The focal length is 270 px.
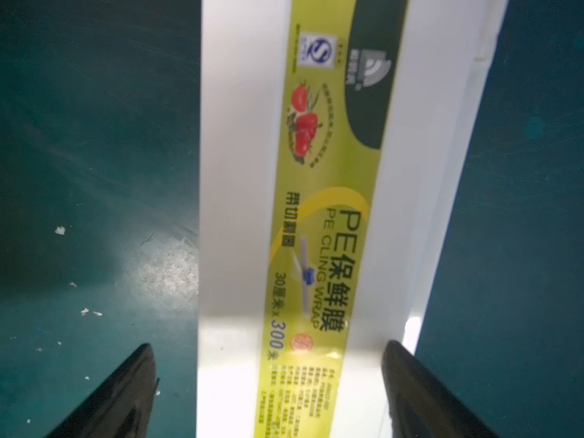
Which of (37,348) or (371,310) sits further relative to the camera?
(37,348)

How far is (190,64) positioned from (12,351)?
243 mm

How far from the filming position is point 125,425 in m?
0.08

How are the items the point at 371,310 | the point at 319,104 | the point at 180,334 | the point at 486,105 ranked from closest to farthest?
the point at 319,104, the point at 371,310, the point at 486,105, the point at 180,334

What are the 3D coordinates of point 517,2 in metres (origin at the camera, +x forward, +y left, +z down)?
(0.158, -0.121, -0.110)

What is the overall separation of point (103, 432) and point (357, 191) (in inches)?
3.69

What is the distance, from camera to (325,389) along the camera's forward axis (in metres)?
0.11

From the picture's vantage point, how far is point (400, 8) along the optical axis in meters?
0.08

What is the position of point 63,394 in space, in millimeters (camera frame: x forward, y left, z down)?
(200, 187, 134)

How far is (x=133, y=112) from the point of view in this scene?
15.1 cm

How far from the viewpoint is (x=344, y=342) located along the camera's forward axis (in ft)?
0.33

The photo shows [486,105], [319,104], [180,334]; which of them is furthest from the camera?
[180,334]

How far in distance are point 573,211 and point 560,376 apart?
0.12 metres

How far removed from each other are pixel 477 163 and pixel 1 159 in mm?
301

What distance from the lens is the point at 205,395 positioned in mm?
105

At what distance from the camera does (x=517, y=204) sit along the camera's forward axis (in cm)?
19.1

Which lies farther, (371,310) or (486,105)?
(486,105)

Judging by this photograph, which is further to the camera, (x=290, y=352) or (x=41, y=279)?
(x=41, y=279)

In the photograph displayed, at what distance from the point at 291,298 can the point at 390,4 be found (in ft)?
0.28

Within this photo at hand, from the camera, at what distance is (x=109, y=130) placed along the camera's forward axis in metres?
0.15

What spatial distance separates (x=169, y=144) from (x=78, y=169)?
2.45 inches

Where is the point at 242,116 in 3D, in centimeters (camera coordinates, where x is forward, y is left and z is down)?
(7.7, 1.5, -2.8)

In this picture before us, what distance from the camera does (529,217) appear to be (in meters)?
0.19
